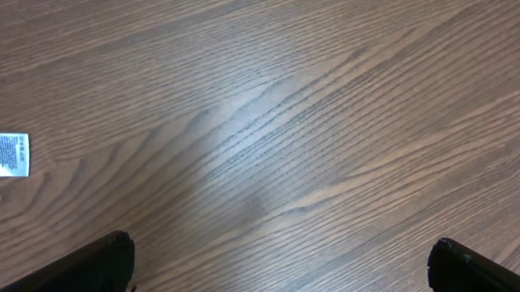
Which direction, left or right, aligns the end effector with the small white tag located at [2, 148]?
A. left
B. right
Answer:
A
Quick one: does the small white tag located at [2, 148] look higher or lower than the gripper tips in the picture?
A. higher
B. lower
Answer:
A
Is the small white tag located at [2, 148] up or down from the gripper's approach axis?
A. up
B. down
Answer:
B
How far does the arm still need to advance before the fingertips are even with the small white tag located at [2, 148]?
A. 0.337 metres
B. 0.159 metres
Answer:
B
